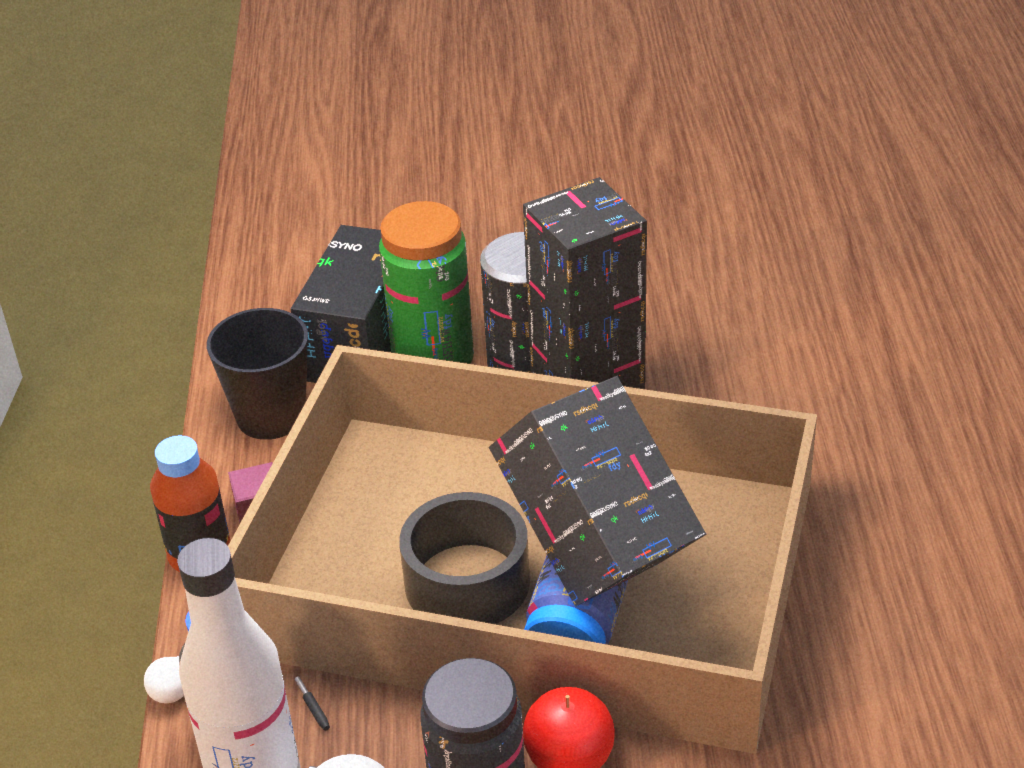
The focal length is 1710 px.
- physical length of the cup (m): 0.11
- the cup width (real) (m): 0.07
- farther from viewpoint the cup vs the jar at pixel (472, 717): cup
